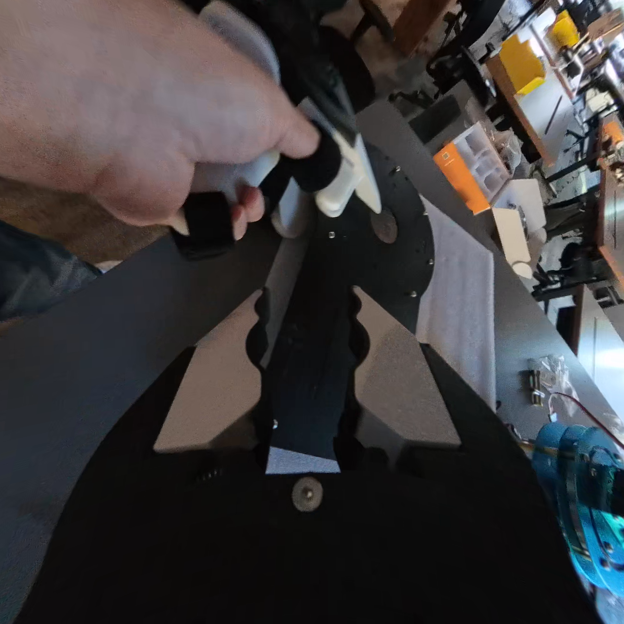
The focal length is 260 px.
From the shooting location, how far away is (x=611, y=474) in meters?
0.220

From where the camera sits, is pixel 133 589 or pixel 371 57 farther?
pixel 371 57

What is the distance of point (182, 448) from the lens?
0.062 m

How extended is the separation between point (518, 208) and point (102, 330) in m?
1.567

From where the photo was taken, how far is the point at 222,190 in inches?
5.59

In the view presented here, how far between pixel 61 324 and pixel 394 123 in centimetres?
38.8

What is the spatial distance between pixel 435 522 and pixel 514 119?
2.368 meters

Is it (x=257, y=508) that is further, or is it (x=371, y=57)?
(x=371, y=57)

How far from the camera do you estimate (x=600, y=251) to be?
1.792 meters

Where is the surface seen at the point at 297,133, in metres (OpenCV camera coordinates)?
(-0.007, -0.086, 0.126)

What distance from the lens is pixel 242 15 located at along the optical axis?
121 millimetres

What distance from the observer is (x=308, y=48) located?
0.430 ft

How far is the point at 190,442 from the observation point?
6.3 cm

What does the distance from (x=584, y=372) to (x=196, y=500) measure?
0.615 metres

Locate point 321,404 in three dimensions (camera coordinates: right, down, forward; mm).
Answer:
(7, 65, 184)

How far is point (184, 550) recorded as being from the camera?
4.3 cm

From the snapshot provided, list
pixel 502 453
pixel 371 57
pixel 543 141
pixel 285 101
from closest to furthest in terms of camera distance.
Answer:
pixel 502 453 < pixel 285 101 < pixel 543 141 < pixel 371 57

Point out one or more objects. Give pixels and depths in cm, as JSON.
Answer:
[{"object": "grey table", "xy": [101, 320], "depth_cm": 14.5}, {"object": "mat", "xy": [456, 287], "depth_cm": 30.6}]
